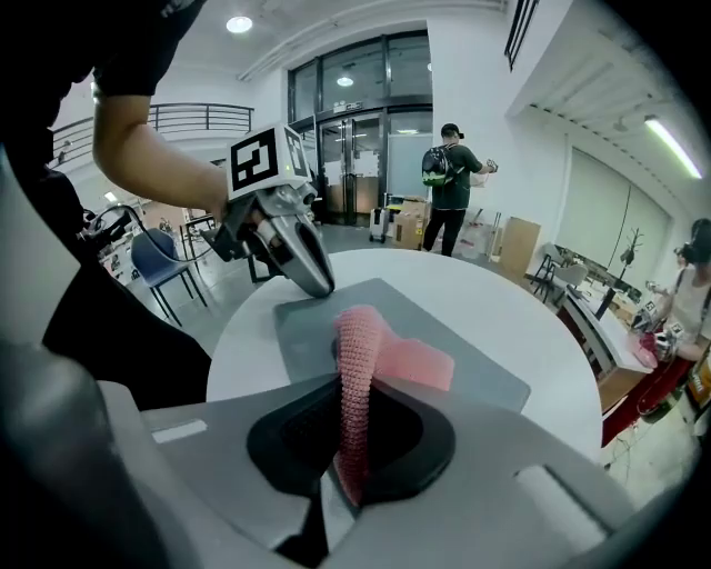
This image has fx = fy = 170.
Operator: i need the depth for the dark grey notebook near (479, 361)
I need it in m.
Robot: Approximately 0.125 meters
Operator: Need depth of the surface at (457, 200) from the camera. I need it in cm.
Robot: Approximately 169.9 centimeters
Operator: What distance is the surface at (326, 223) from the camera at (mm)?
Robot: Approximately 4401 millimeters
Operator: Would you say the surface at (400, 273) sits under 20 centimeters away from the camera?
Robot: No
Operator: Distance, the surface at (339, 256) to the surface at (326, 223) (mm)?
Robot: Approximately 4437 millimeters
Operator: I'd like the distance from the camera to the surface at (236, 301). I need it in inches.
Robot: Approximately 57.3 inches
